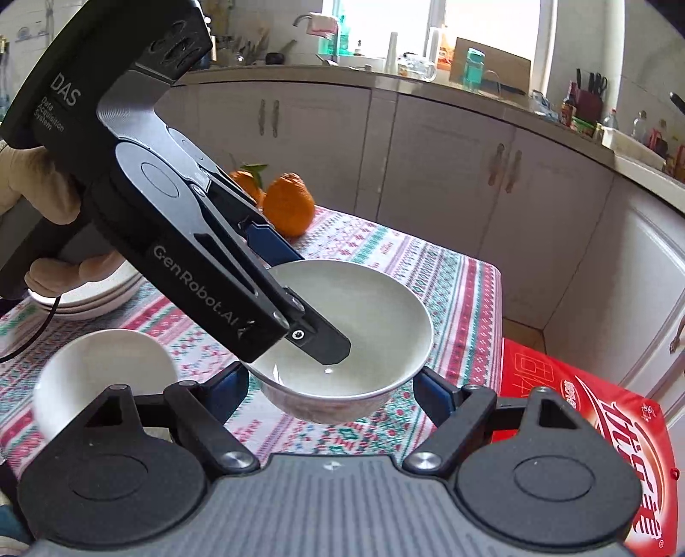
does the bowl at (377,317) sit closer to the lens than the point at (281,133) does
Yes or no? Yes
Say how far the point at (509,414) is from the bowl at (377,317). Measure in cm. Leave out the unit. 10.9
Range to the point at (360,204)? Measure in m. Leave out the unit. 1.094
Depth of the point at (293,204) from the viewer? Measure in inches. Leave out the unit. 17.1
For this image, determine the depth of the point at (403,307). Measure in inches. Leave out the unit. 7.0
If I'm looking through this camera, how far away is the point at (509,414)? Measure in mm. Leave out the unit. 85
